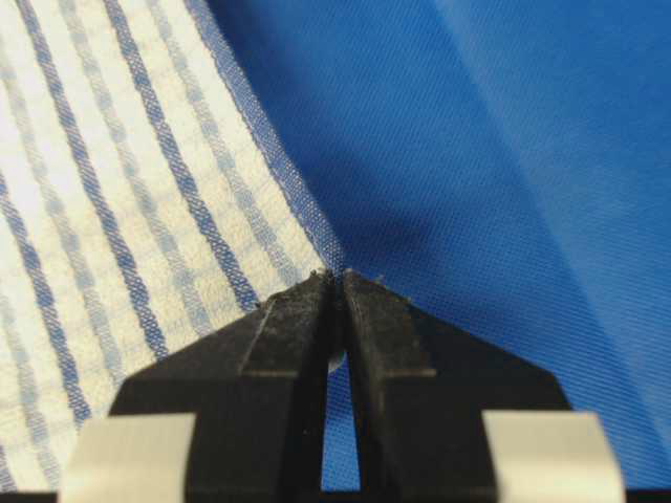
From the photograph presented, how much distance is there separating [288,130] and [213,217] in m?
0.041

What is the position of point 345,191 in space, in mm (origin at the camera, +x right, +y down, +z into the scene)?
(4, -22, 211)

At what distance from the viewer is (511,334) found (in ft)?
0.665

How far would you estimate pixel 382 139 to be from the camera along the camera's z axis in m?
0.214

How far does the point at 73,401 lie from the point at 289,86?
114mm

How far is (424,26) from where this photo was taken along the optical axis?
22.0cm

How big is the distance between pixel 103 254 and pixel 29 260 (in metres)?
0.022

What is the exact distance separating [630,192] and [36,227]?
179 mm

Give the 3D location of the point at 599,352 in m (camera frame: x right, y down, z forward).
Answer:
(0.079, 0.027, 0.201)

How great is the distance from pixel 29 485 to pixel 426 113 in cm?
15.9

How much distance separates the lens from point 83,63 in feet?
0.673

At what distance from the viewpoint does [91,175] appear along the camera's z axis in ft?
0.647

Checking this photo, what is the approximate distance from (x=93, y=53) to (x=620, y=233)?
169 millimetres

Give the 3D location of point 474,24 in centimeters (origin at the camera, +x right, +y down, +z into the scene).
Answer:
(4.6, -7.7, 22.1)

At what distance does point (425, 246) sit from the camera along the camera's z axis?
0.680ft

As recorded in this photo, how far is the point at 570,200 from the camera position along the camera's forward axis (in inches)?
8.27

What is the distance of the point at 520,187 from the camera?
21.1 centimetres

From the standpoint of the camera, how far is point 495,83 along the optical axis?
8.56 inches
